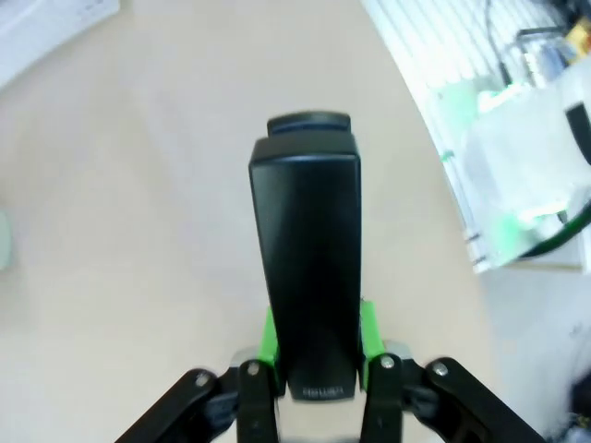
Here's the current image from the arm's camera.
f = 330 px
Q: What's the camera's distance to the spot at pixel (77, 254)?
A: I'd say 9 in.
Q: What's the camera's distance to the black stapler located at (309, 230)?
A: I'd say 4 in.
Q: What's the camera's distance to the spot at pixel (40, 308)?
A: I'd say 9 in.
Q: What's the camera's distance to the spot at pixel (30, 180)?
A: I'd say 9 in.
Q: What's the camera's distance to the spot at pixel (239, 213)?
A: I'd say 10 in.
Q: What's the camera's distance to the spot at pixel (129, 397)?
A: I'd say 9 in.
